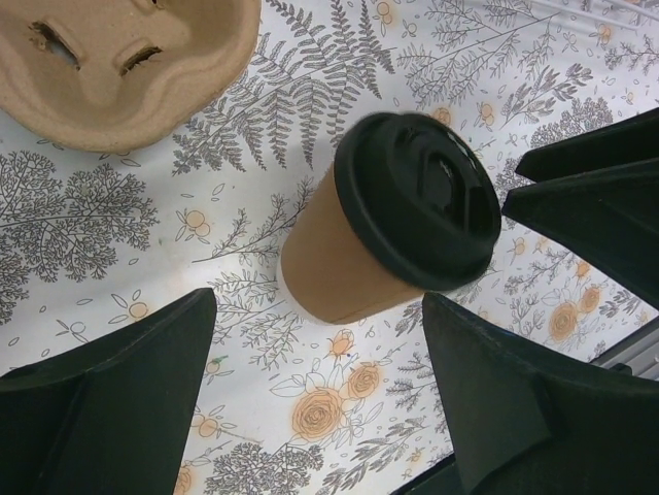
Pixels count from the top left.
1. Does the black lid seen at (417, 195) measure less than 7 inches from side to side?
(A) Yes
(B) No
(A)
2. For my depth test, please say which of the table cloth seen at (310, 409) and the black lid seen at (417, 195) is the farther object.
(A) the table cloth
(B) the black lid
(A)
3. Give me the range from the camera to the cup seen at (399, 224).
(A) 3.0 inches
(B) 6.2 inches
(B)
